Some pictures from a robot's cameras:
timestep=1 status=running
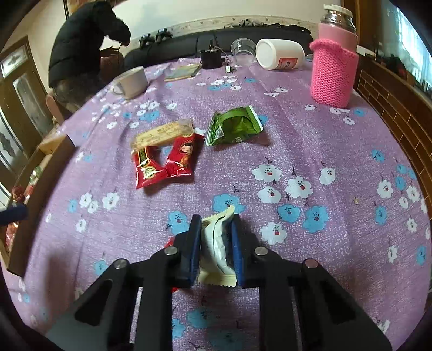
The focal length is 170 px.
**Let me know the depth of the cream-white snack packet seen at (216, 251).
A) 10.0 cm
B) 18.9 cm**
A

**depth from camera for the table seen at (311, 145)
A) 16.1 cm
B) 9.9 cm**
A

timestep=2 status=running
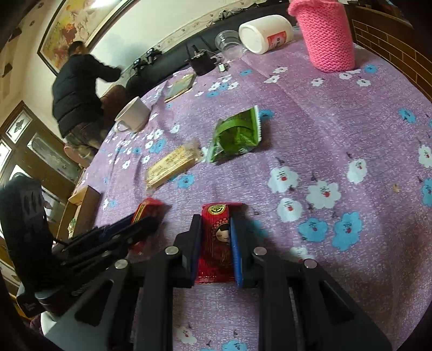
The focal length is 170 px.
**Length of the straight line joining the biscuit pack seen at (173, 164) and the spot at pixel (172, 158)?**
1.1 cm

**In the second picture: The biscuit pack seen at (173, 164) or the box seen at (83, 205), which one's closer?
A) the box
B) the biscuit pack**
B

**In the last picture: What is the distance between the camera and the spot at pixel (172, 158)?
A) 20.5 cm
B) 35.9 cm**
A

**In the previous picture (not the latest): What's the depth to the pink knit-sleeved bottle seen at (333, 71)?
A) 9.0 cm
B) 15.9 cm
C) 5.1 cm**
B

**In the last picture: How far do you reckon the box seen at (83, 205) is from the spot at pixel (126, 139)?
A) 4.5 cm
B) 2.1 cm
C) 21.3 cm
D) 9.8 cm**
C

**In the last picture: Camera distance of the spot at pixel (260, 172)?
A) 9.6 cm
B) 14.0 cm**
B

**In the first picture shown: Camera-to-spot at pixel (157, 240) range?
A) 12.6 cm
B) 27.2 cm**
A

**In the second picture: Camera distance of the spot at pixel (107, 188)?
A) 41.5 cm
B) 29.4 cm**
B

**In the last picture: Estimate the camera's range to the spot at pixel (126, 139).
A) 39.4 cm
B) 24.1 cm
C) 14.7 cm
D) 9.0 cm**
A

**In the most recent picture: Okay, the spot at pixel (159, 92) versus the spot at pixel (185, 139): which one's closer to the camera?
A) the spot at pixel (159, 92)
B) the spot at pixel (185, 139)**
B

